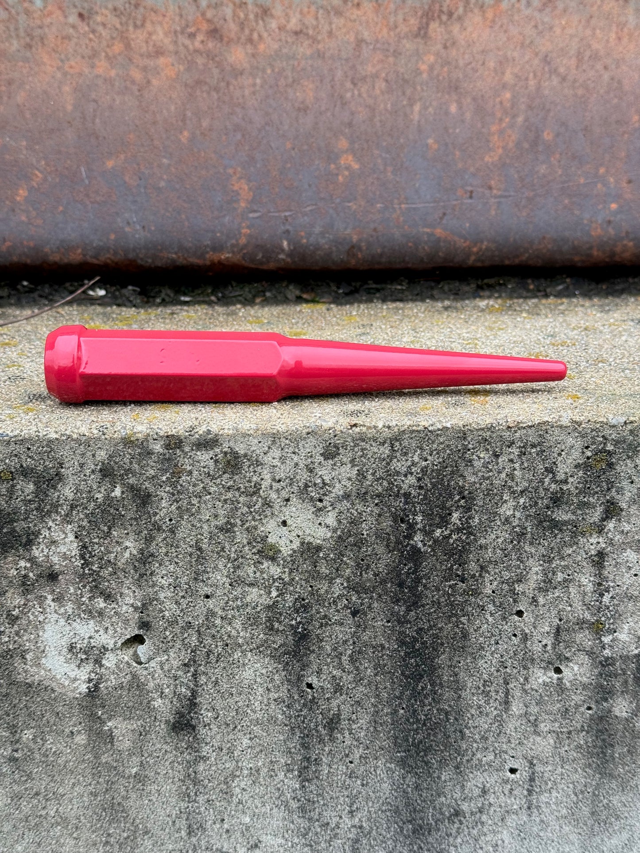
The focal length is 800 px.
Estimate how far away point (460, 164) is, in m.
0.334
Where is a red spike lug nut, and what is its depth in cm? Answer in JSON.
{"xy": [257, 364], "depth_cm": 26.3}
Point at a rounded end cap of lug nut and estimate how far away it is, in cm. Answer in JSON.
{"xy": [64, 363], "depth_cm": 25.2}
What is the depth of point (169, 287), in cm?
35.6
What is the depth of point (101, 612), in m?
0.271
